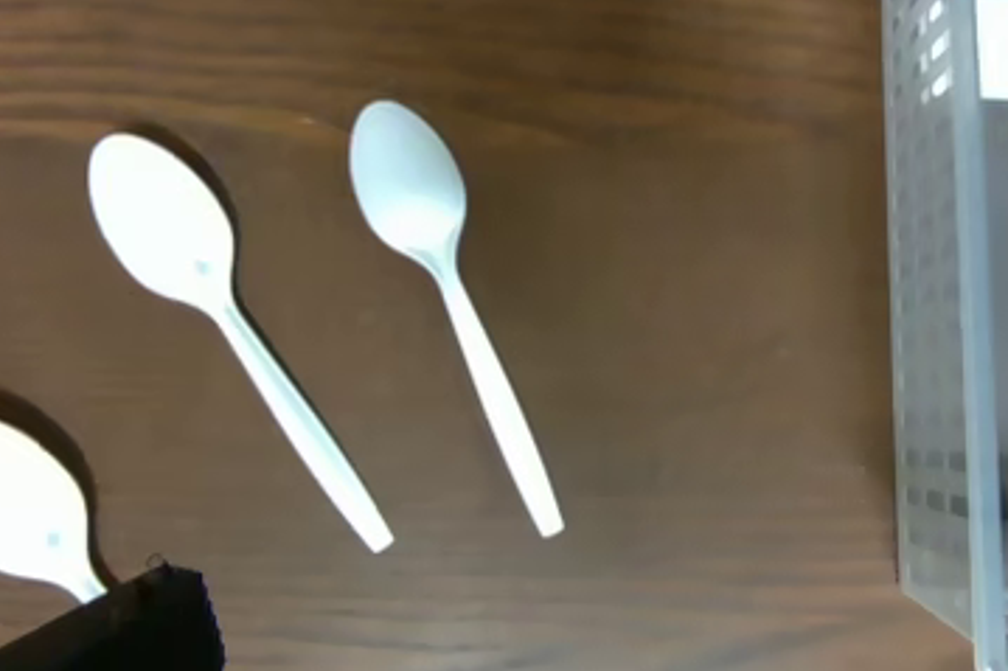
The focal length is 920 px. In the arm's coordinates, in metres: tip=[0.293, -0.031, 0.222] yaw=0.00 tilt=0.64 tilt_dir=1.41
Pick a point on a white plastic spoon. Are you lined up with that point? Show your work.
White plastic spoon: at (402, 164)
Going straight down, the gripper lands at: (550, 502)
Offset right in the image ≈ -0.056 m
Offset up in the image ≈ 0.120 m
Image right, in the arm's axes = (cos(yaw), sin(yaw)) = (cos(0.00), sin(0.00)) = (1.000, 0.000)
Image up, in the arm's axes = (-sin(yaw), cos(yaw)) = (0.000, 1.000)
Move = offset right × image right + offset up × image up = -0.056 × (1.000, 0.000) + 0.120 × (0.000, 1.000) = (-0.056, 0.120) m
New position = tip + move = (0.293, -0.031) + (-0.056, 0.120) = (0.237, 0.089) m
Distance to move = √((-0.056)² + 0.120²) = 0.132 m
Lined up (within 0.02 m)? 0.132 ≥ 0.02, so no
